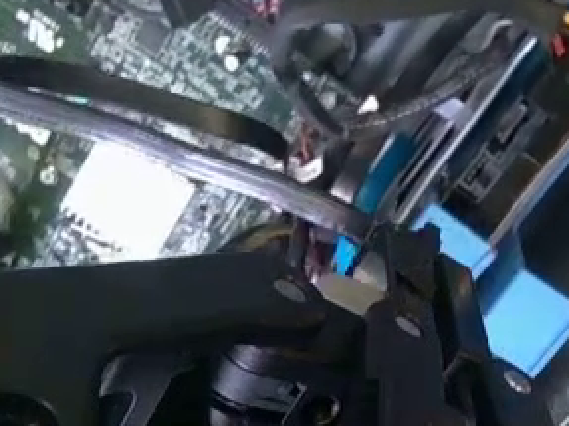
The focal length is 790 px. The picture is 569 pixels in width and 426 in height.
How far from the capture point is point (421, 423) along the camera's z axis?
0.294 feet

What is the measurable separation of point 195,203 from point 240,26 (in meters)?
0.077

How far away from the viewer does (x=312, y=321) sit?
107mm

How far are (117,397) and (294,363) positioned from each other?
0.024 metres

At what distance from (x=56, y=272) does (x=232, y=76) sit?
248 millimetres

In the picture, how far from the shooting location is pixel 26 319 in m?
0.084

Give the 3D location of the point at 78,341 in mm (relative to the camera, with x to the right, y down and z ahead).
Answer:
(-21, 14, 84)

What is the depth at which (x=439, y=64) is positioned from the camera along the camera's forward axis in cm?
24.1

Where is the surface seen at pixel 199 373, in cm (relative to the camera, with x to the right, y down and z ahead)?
(-1.1, 2.1, 10.3)

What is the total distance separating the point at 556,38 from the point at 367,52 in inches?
6.20

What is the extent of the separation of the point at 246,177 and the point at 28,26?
21.7 centimetres

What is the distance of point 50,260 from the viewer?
37.2 cm

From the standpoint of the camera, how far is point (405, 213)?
7.98 inches

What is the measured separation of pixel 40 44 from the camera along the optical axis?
1.128 ft

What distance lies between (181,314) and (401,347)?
0.033m

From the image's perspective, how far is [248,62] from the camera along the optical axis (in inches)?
12.97

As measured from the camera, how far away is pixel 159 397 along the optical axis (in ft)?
0.316

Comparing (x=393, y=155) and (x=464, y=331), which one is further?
(x=393, y=155)

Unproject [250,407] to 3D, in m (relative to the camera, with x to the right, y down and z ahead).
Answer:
(-0.005, 0.026, 0.105)
